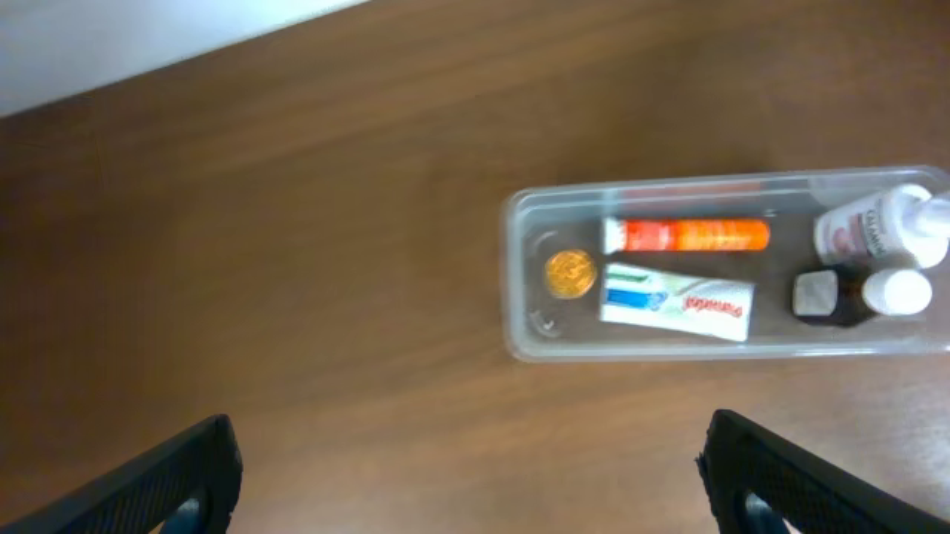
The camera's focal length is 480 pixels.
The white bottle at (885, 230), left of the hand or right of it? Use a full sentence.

Relative to the gripper, the white bottle at (885, 230) is on the right.

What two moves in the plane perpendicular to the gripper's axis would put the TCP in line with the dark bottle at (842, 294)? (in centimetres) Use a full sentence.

The alignment correction needed for the dark bottle at (842, 294) in the gripper frame is 28 centimetres to the right and 10 centimetres down.

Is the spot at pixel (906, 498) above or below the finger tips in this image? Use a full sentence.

In the image, the spot at pixel (906, 498) is below the finger tips.

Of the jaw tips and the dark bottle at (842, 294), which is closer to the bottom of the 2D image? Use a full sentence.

The jaw tips are nearer the bottom of the 2D image than the dark bottle at (842, 294).

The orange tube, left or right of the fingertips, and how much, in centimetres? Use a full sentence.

The sideways correction needed to align the end effector with the orange tube is 18 centimetres to the right.

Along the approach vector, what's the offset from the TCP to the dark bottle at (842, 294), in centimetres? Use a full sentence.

The along-axis distance from the fingertips to the dark bottle at (842, 294) works out to 25 centimetres.

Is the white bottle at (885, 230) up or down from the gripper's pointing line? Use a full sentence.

In the gripper frame, the vertical direction toward the white bottle at (885, 230) is down.

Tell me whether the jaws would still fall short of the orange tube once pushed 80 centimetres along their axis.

no

